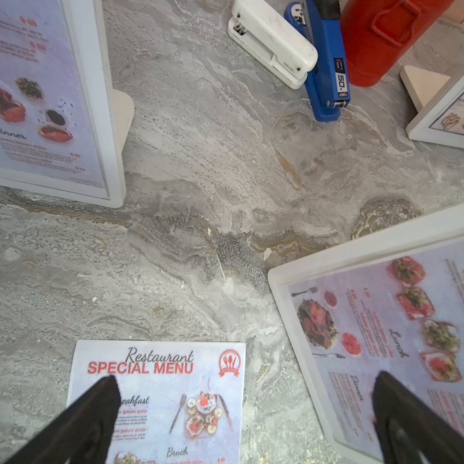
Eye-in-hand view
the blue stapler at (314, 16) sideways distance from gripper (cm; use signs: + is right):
+7.6
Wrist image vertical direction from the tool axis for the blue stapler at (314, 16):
up
